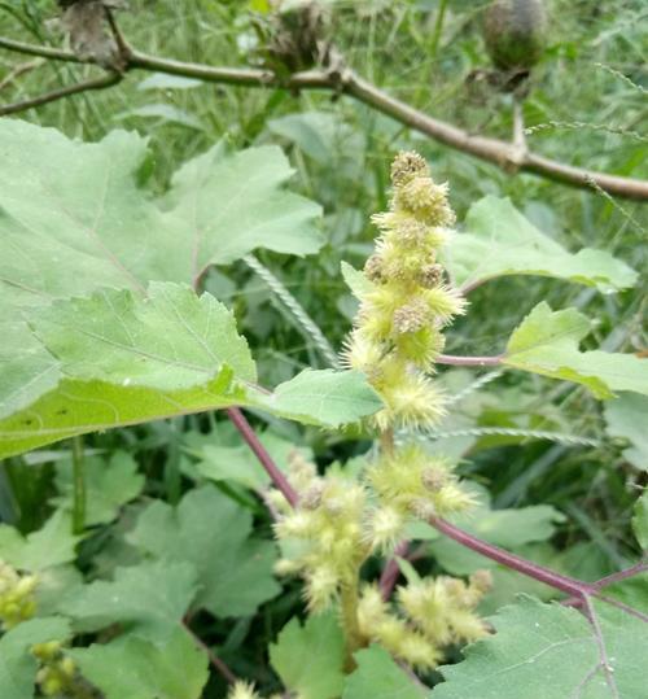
Prompt: What is the length of the purple stem at (515, 560) at its widest or tallest, whichever is longer (cm)? A rough figure will do. Return JSON.
Response: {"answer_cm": 5}

Prompt: What's the range from the camera to the purple stem at (515, 560) (cm)? A rough figure will do. Return JSON.
Response: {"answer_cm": 35}

Prompt: Need depth of the large leaf at (525, 252) from the camera. In cm, please. A rough figure will do. Return JSON.
Response: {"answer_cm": 43}

